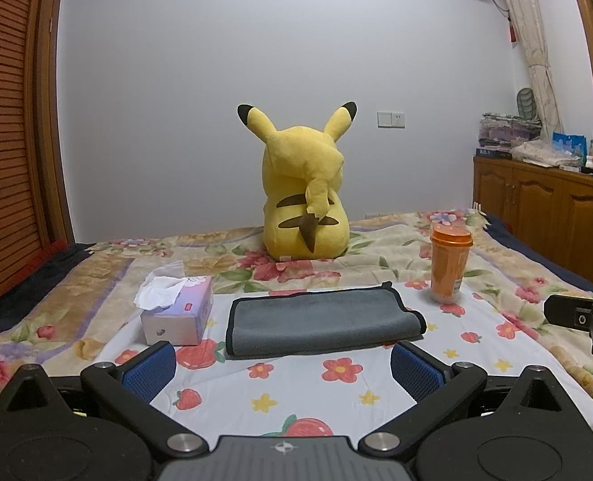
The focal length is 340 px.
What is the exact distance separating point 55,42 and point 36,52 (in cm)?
118.0

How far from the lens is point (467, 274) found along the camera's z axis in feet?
2.448

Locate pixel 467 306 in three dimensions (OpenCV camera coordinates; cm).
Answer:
(32.9, 12.1, 57.3)

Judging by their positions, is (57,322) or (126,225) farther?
(126,225)

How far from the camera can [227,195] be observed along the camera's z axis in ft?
6.099

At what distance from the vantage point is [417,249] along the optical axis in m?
0.945

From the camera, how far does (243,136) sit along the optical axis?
1.780 meters

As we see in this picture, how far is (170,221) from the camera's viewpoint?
1.857m

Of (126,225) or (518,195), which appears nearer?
(518,195)

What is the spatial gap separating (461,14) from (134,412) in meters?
2.536

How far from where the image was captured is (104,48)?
149.9 centimetres

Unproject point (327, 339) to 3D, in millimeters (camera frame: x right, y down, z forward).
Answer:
(45, 143, 468)

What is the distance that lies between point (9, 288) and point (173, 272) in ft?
1.689

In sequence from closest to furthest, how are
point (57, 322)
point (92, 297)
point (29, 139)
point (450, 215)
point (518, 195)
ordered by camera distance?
point (57, 322) < point (92, 297) < point (29, 139) < point (450, 215) < point (518, 195)

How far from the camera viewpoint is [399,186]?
1972 mm

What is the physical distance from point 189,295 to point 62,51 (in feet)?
6.665

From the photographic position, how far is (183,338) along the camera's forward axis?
18.90 inches
